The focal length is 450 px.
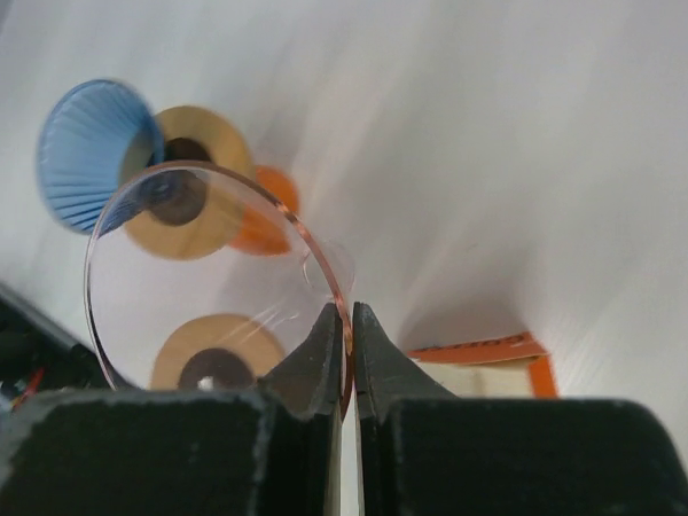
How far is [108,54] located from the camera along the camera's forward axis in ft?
1.813

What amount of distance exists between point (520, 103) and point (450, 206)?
11.5 cm

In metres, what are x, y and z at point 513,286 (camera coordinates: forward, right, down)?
(0.410, 0.156, 0.026)

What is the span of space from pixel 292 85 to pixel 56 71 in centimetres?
33.1

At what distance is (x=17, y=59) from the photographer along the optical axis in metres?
0.595

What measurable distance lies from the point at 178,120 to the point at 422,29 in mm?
256

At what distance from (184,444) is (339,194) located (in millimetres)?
437

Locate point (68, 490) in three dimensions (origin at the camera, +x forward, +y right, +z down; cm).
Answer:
(3.0, -1.8, 1.5)

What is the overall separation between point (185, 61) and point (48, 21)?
0.220 meters

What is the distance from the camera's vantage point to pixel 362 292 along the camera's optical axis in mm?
451

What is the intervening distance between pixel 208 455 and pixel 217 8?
22.88 inches

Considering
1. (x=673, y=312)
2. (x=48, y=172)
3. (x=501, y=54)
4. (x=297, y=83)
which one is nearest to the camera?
(x=48, y=172)

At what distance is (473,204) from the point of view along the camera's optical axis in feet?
1.388

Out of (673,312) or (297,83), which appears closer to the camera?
(673,312)

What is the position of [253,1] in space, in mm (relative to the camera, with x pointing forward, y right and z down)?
(498, -100, -285)

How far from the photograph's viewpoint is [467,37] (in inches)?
16.91

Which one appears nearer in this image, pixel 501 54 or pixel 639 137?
pixel 639 137

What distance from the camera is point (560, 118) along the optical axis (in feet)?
1.322

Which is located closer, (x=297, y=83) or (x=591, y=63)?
(x=591, y=63)

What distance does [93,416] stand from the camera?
0.033m

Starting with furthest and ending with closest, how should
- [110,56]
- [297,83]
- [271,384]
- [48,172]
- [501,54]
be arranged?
[110,56], [297,83], [501,54], [48,172], [271,384]

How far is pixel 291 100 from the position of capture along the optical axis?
18.93 inches

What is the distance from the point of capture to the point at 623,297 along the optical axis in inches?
15.09
